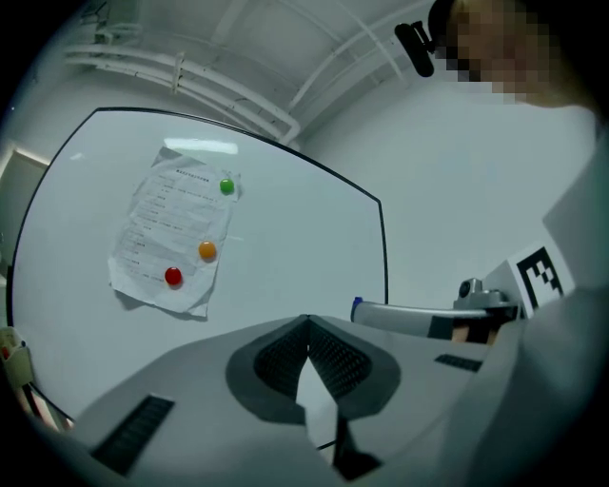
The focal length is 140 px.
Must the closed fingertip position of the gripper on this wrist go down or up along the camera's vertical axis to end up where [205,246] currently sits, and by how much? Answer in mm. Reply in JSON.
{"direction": "up", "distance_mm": 48}

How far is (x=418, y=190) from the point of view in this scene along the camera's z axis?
2.019 feet

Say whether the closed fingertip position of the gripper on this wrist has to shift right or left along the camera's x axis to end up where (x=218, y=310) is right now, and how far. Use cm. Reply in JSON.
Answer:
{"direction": "left", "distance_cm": 16.0}

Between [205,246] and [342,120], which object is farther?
[342,120]

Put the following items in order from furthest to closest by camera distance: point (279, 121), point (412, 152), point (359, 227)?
point (279, 121), point (412, 152), point (359, 227)

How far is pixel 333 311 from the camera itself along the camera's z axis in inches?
12.77

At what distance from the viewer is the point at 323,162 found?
1398mm

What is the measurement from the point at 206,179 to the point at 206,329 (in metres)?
0.294

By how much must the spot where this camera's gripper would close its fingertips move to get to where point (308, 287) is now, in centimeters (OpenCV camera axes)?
(0.0, 4.4, 20.1)

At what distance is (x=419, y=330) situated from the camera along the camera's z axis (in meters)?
0.070

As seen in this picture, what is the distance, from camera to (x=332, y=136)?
1.404 metres

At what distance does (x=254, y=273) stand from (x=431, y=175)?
36.16 inches

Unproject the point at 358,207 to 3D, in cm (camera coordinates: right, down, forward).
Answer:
(18.5, -12.7, 47.7)

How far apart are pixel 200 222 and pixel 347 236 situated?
370 mm

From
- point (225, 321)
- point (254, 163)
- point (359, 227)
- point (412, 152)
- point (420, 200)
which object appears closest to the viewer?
point (225, 321)

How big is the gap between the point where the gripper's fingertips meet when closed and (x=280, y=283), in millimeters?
185

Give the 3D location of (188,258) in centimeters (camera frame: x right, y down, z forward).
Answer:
(-20.5, 2.5, 21.1)

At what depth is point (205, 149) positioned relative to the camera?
26.5 centimetres

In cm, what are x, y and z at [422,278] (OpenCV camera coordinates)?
(50.7, 14.9, 51.4)

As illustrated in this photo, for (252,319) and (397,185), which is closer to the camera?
(252,319)

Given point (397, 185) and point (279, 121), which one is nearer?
point (397, 185)

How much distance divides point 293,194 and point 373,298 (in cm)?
38.3

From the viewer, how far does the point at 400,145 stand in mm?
744

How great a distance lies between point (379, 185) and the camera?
81.5cm

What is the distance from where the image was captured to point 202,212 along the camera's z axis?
0.786ft

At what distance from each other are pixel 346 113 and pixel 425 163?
1.334m

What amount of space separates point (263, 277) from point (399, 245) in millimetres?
660
